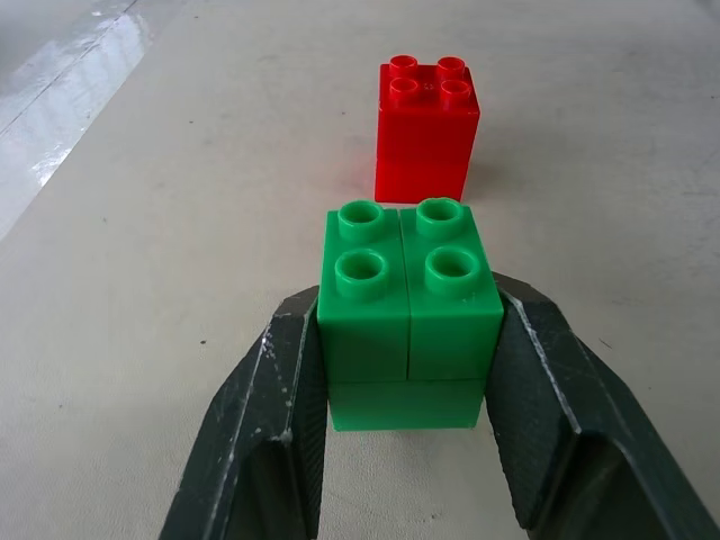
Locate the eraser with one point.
not in this picture

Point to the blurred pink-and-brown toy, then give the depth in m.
not in view

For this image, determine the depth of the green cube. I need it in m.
0.079

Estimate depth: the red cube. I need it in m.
0.142

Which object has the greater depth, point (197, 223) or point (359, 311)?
point (197, 223)

